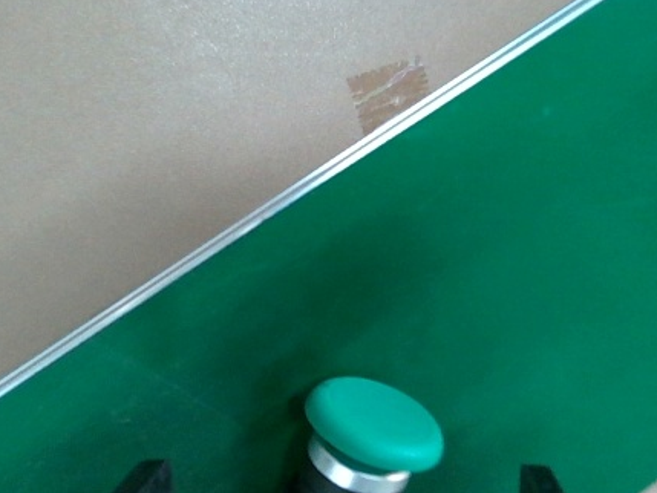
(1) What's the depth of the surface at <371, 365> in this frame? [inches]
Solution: Estimated at 6.6 in.
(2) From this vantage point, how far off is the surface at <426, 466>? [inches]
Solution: The camera is 5.8 in from the surface at <426, 466>.
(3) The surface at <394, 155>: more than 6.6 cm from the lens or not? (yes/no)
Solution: Yes
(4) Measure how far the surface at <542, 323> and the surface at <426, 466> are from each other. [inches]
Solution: Estimated: 2.2 in.
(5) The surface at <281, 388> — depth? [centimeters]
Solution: Estimated at 16.7 cm.
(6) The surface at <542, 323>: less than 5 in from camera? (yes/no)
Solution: No
